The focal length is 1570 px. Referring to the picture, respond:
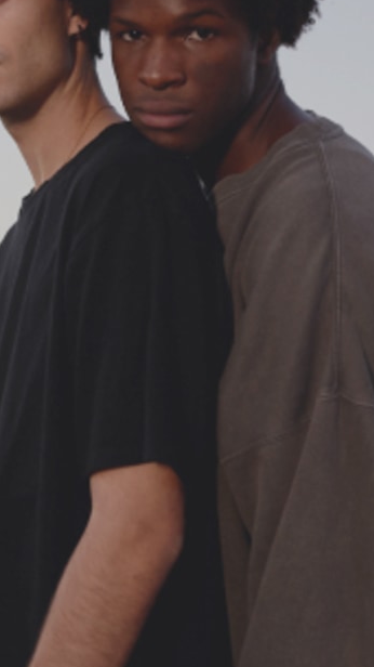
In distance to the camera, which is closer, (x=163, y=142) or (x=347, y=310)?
(x=347, y=310)

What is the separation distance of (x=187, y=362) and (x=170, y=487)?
15cm

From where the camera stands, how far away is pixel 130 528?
1789 millimetres

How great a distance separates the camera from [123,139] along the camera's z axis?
6.48 feet

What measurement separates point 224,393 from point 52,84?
0.54 m

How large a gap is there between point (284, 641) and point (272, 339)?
337 mm

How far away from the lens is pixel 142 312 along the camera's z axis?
1.83 metres

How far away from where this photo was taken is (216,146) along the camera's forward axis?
6.84ft

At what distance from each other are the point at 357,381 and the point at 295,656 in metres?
0.31

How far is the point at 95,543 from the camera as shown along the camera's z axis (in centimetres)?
179

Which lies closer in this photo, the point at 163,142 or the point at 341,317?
the point at 341,317

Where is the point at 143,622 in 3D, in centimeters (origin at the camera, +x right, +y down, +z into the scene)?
(-5, 33, 181)

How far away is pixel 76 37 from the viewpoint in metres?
2.16

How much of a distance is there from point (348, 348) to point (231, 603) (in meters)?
0.37

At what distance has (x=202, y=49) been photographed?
2050 mm

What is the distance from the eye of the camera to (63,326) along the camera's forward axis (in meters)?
1.90

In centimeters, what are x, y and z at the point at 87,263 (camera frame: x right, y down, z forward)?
(-12, -8, 186)

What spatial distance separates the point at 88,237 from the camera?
1869 mm

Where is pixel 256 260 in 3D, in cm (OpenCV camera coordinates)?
(8, -9, 185)

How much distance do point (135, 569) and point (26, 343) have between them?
0.34 meters
